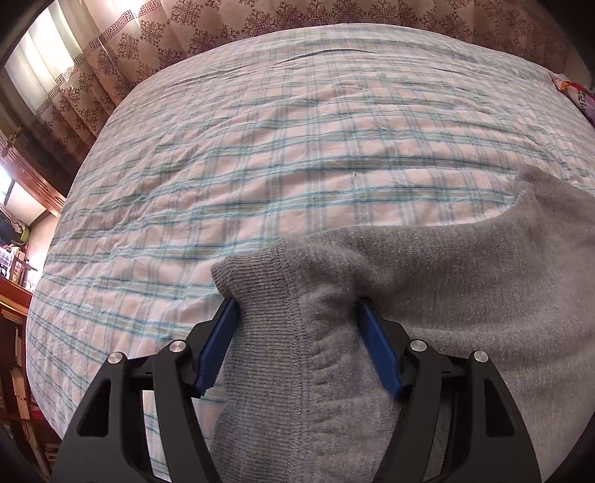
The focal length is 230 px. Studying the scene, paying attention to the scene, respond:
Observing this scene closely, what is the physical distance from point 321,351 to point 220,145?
0.207 meters

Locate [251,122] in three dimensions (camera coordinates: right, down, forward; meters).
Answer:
(-0.046, -0.131, 0.218)

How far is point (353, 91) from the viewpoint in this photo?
8.62 inches

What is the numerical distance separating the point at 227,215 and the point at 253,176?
1.59 inches

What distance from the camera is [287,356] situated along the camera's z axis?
0.095 m

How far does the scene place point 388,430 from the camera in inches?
2.68

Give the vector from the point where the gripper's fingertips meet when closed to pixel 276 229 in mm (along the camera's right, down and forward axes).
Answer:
(-13, -46, 29)

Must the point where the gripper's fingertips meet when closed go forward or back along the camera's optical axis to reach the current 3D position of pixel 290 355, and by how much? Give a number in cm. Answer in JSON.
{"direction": "back", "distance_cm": 3.6}

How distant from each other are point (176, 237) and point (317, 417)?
0.165 meters

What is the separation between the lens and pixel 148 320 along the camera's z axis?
13.6 centimetres

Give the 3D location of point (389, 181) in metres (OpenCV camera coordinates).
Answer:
(0.071, -0.047, 0.158)

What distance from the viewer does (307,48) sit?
30.5 cm

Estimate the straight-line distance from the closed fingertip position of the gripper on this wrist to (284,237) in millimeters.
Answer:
48

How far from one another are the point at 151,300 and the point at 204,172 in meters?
0.123

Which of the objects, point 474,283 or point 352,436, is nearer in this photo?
point 352,436

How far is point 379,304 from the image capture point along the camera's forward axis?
11.1cm

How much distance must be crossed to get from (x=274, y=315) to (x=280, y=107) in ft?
0.726

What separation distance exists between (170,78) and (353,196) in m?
0.503

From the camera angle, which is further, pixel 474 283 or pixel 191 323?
pixel 191 323

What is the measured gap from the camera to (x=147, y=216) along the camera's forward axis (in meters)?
0.192

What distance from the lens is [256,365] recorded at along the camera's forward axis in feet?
0.316

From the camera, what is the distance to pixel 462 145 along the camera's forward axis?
15.9 centimetres

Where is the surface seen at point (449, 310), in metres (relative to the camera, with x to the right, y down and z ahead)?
(0.087, 0.037, 0.103)

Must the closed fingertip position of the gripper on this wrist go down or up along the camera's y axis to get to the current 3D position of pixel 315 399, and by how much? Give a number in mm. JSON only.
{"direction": "down", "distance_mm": 32}

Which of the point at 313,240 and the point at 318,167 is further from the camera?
the point at 318,167

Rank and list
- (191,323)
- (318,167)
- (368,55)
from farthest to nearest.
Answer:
(368,55) → (318,167) → (191,323)

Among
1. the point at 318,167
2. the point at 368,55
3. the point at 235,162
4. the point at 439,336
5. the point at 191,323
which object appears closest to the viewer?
the point at 439,336
